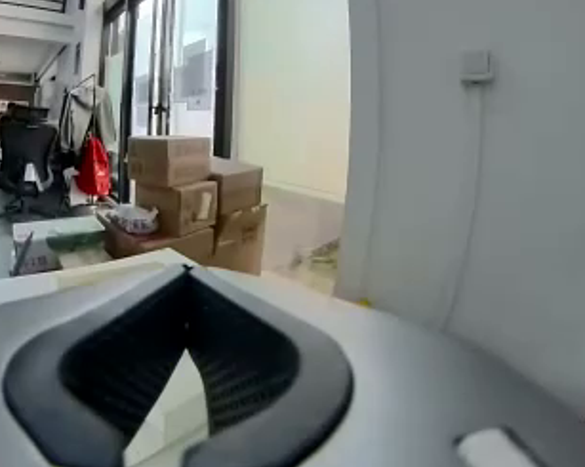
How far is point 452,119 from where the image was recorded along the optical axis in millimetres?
758

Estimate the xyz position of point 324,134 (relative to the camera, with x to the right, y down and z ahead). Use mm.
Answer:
(165, -441, 1316)

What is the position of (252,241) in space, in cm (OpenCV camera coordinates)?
(-17.6, 3.8, 134.5)

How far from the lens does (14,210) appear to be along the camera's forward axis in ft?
6.363

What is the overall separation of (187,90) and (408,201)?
1667mm

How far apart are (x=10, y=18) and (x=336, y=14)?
4.535 meters

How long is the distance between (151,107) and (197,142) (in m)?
1.446

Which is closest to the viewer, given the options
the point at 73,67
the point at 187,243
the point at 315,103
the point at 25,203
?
the point at 187,243

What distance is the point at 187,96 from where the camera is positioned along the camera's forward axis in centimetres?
179.6

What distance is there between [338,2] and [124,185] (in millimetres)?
2609

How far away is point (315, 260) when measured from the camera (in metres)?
1.531

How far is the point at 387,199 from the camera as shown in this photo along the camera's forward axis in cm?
91.7

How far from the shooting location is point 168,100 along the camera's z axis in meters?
1.930

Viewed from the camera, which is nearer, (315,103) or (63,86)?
(315,103)

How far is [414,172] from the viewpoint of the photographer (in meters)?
0.855

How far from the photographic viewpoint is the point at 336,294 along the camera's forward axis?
1.064 meters

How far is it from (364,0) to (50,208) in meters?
3.106

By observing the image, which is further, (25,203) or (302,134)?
(25,203)

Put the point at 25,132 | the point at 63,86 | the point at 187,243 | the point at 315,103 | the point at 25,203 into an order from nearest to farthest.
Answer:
the point at 187,243, the point at 315,103, the point at 25,132, the point at 25,203, the point at 63,86

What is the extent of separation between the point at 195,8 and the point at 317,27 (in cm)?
109.8

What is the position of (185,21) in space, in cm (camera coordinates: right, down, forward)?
(-72.4, -155.7, 164.1)

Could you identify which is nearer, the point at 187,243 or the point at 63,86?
the point at 187,243

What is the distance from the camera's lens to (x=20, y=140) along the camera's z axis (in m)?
1.510
